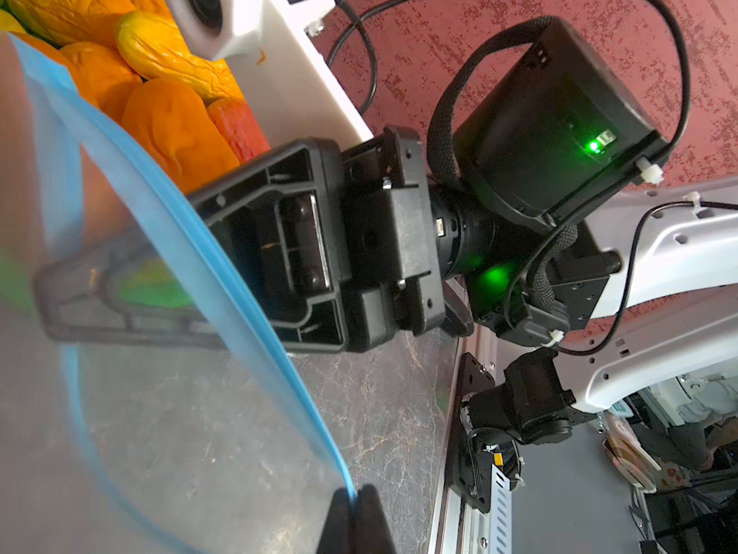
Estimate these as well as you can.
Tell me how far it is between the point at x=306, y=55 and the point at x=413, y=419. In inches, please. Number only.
15.2
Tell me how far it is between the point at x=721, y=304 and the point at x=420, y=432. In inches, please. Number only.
11.7
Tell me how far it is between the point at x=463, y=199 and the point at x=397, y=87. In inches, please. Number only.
19.8
